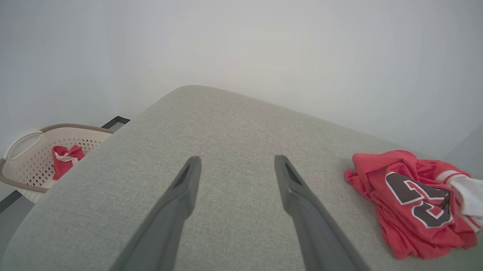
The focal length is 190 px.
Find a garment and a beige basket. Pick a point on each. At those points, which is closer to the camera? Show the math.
Garment: pixel (425, 228), depth: about 20.4 cm
Beige basket: pixel (36, 181), depth: about 47.3 cm
Compare the depths: 20.4 < 47.3
Closer: garment
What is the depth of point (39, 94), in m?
0.453
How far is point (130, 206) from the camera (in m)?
0.213
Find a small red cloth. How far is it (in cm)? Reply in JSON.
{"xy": [66, 157], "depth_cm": 50.9}
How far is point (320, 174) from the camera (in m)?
0.296
